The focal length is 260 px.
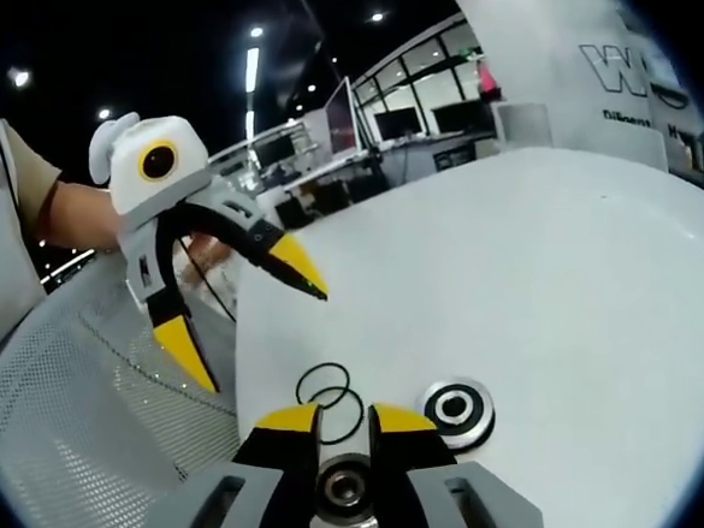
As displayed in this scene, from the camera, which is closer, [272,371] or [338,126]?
[272,371]

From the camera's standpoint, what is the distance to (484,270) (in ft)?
0.768

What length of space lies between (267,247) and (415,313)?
13.5 centimetres

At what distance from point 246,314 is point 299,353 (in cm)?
13.3

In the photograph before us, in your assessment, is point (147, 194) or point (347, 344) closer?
point (147, 194)

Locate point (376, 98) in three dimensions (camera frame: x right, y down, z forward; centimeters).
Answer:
(39.7, -265.0, 342.4)

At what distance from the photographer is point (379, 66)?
296.2 centimetres

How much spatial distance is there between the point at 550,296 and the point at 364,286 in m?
0.192

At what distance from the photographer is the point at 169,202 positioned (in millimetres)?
138

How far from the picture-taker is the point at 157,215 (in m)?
0.135

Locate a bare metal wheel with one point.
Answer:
(344, 490)

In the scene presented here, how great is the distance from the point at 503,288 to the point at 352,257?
209mm

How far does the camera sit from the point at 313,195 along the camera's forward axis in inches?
117.45

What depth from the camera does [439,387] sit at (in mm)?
123

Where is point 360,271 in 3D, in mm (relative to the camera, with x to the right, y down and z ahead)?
(10, 9, 314)

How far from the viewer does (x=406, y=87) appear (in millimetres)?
2974

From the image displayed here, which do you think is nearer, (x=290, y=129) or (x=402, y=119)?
(x=402, y=119)

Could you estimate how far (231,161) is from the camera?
3.434 metres
